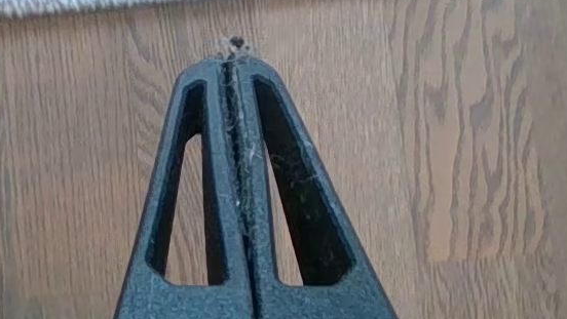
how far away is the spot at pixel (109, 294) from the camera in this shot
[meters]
That's 0.599 meters.
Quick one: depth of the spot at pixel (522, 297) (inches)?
About 25.2 inches.
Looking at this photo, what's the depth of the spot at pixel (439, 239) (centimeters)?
It's roughly 63.4 centimeters from the lens.
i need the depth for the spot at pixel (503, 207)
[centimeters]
Close to 64.3 centimeters.
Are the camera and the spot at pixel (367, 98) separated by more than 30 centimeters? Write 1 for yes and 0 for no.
1
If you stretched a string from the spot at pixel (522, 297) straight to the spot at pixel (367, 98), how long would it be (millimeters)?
They're about 222 millimeters apart.
